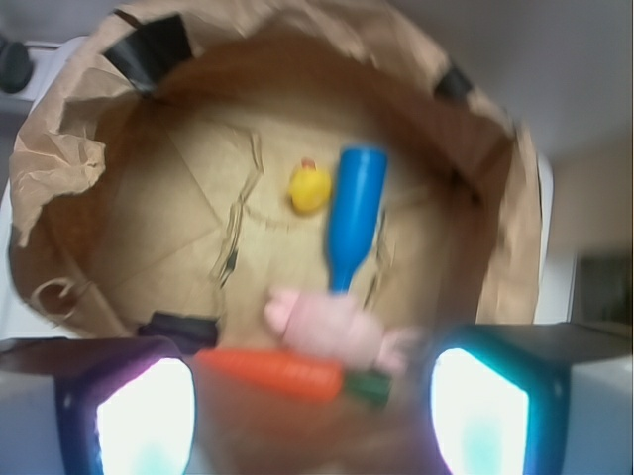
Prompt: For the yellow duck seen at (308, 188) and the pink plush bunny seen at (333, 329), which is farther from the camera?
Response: The yellow duck

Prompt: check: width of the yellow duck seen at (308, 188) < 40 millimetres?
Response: Yes

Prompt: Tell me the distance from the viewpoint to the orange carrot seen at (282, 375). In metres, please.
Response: 0.197 metres

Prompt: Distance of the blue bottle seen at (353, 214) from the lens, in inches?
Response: 8.3 inches

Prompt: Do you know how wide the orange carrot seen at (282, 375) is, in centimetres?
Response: 2.4 centimetres

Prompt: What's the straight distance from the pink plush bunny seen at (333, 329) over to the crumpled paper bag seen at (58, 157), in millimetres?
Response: 159 millimetres

